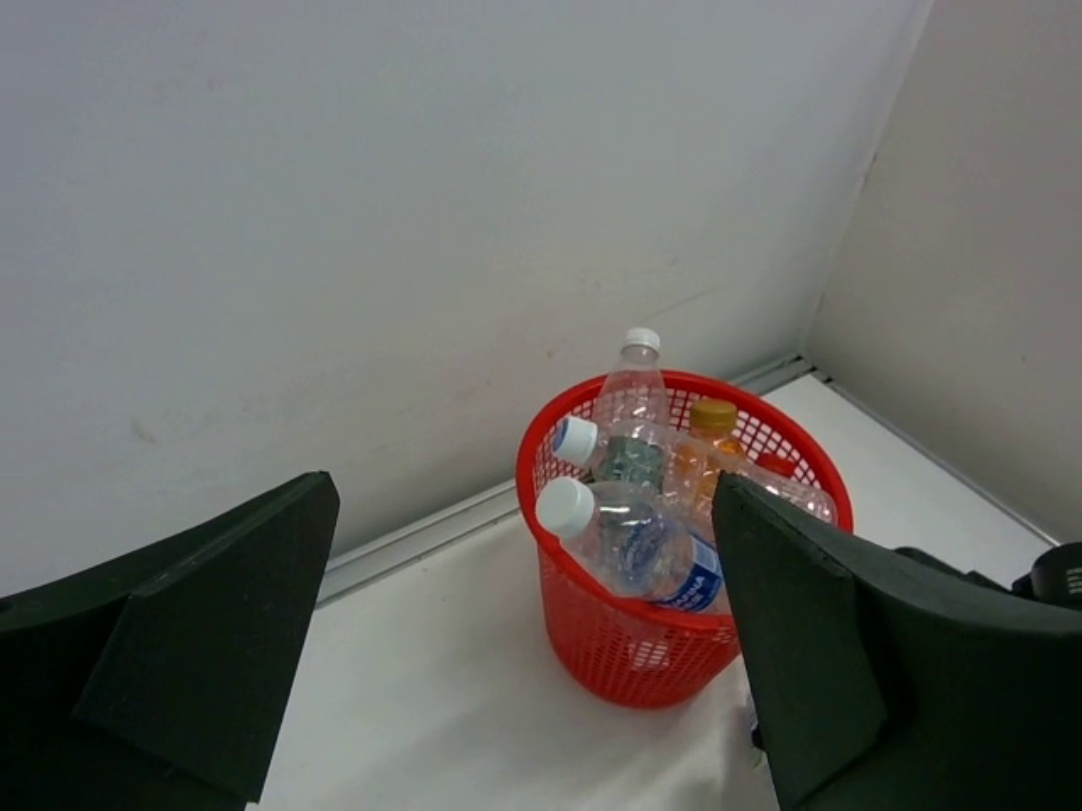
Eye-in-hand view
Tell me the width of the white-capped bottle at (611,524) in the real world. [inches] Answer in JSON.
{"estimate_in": 2.3}
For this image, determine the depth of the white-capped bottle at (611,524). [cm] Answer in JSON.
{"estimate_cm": 37.8}
